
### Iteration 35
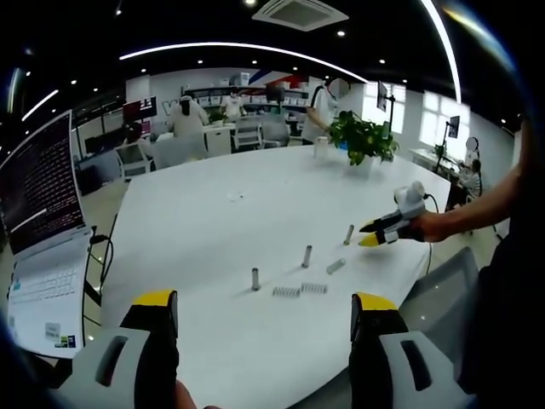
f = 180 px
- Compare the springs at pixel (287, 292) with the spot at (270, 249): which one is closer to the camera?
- The springs at pixel (287, 292)
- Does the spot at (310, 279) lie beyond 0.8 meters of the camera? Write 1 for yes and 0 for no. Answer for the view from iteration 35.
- 0

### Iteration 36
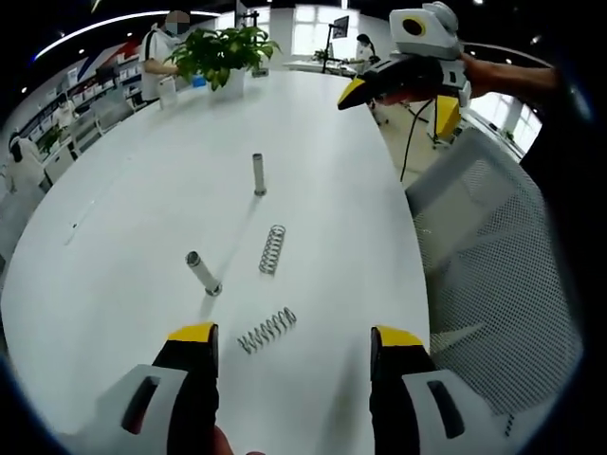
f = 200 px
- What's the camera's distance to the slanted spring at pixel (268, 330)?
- 0.156 meters

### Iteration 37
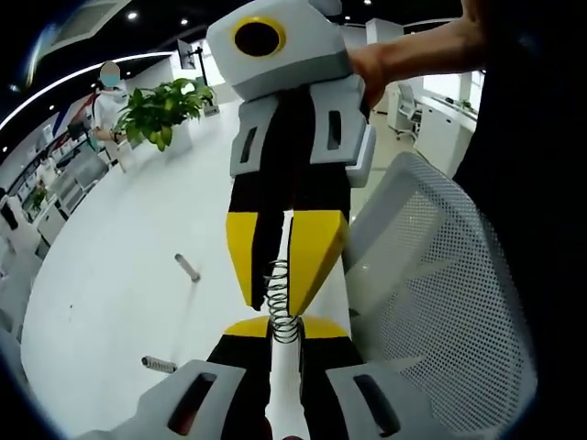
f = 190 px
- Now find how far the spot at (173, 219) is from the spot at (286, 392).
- 0.376 meters
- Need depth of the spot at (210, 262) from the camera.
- 0.283 meters
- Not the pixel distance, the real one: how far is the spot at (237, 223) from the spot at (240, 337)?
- 0.056 meters
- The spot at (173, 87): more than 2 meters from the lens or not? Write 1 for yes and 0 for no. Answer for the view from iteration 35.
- 1
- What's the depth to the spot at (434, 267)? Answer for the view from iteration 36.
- 0.252 meters
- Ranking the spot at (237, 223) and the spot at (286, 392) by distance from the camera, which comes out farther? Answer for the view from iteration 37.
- The spot at (286, 392)
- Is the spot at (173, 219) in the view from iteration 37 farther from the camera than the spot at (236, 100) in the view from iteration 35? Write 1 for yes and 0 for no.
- 0
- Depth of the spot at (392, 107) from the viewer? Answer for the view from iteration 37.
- 2.445 meters
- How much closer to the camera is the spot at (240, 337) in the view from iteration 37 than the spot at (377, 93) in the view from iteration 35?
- 1.349 meters
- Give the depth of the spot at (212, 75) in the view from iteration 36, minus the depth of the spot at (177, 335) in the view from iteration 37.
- 0.248 meters
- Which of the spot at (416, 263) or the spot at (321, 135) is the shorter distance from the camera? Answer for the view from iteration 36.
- The spot at (416, 263)
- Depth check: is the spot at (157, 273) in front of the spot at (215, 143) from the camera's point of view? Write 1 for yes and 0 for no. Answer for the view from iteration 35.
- 1
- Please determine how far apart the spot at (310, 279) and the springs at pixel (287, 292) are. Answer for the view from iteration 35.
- 0.058 meters
